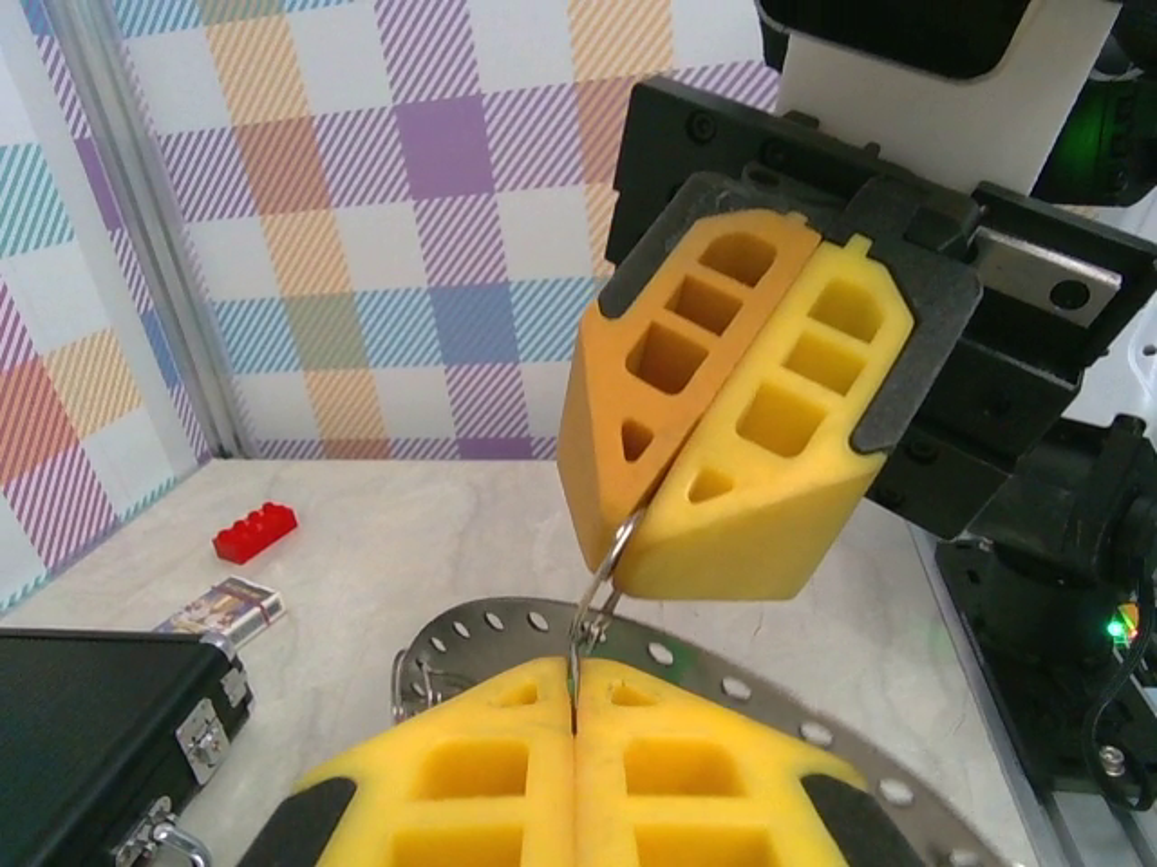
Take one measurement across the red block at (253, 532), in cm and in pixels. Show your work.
Physical size ≈ 6.9 cm
Edges: (220, 555), (290, 508)
Apparent size = √((290 - 220)² + (555 - 508)²) = 84 px
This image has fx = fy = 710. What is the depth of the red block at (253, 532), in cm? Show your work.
Distance from the camera = focal length · physical size / apparent size = 710 · 6.9 / 84 = 58.3 cm
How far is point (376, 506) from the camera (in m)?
0.664
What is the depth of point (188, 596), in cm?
56.4
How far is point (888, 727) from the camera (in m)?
0.383
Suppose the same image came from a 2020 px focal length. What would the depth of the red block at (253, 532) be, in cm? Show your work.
Distance from the camera = focal length · physical size / apparent size = 2020 · 6.9 / 84 = 165.9 cm
